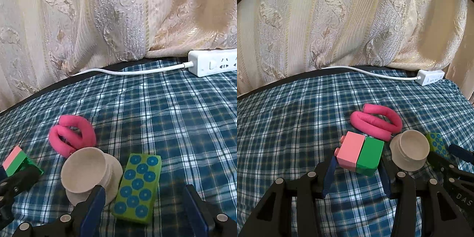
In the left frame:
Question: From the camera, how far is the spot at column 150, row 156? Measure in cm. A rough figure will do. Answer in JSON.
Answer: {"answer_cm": 13}

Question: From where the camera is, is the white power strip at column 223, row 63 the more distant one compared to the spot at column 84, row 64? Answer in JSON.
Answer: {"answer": false}

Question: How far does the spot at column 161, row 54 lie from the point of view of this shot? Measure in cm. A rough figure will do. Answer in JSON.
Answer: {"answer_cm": 30}

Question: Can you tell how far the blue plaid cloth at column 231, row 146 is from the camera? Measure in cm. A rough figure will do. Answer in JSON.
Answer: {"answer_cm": 12}

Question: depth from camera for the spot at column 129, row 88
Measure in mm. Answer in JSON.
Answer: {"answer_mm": 263}

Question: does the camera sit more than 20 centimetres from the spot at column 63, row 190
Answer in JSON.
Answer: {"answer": false}

